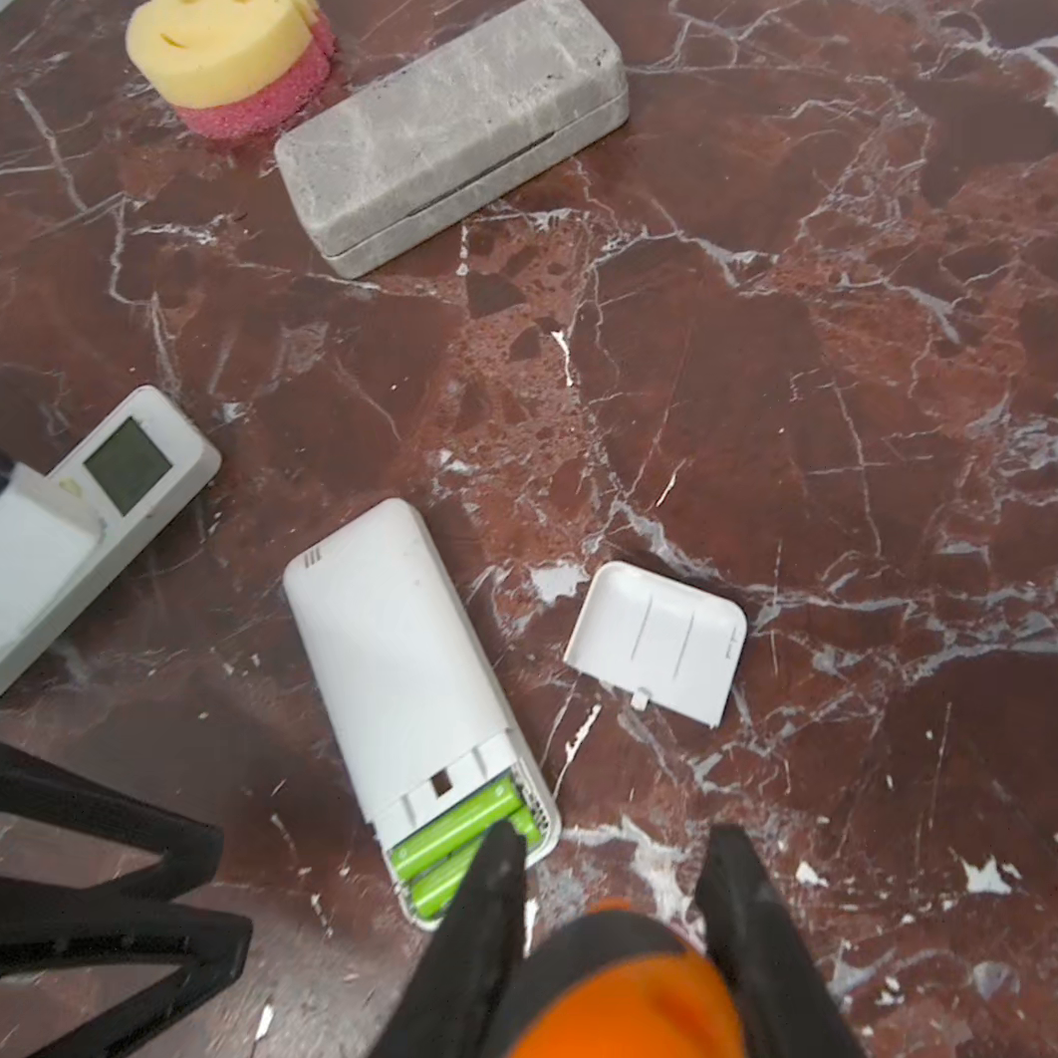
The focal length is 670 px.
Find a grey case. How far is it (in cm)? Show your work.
Location: (467, 122)
Endpoints: (300, 218), (610, 38)
Size in pixels = √((610 − 300)² + (218 − 38)²) = 358 px
Real size ≈ 15.8 cm
Depth = focal length × real size / size in pixels = 670 × 15.8 / 358 = 29.6 cm
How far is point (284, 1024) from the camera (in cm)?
21.2
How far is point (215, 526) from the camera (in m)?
0.285
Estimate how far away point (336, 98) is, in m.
0.377
